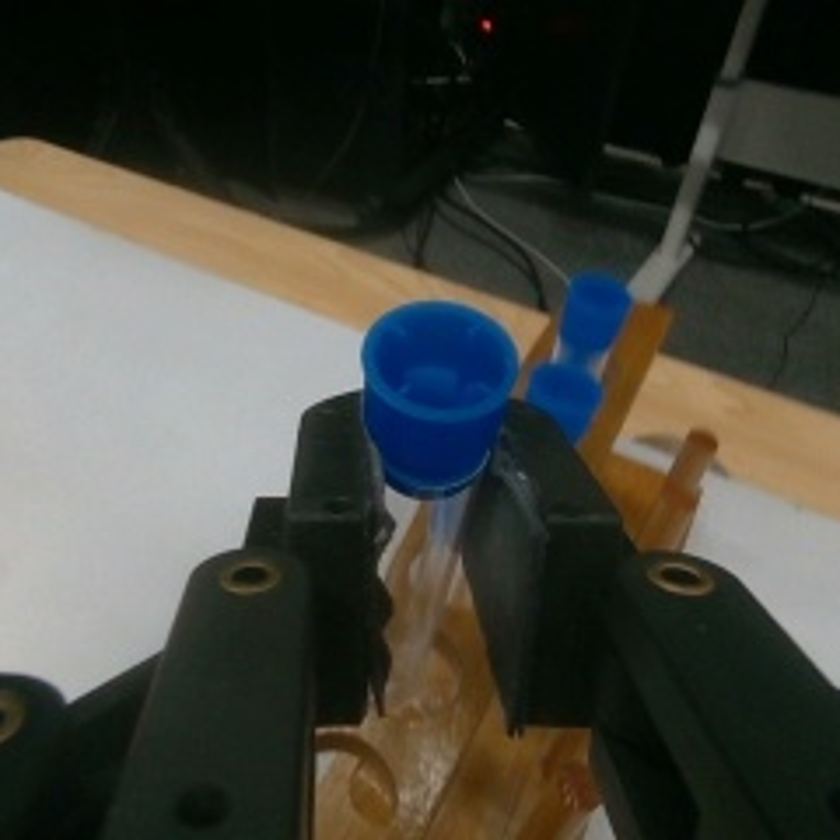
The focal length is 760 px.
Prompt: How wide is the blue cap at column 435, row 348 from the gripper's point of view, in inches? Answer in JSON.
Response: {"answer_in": 0.5}

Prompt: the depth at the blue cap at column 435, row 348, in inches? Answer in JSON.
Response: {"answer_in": 3.0}

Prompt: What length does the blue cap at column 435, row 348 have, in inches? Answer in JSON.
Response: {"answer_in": 0.8}

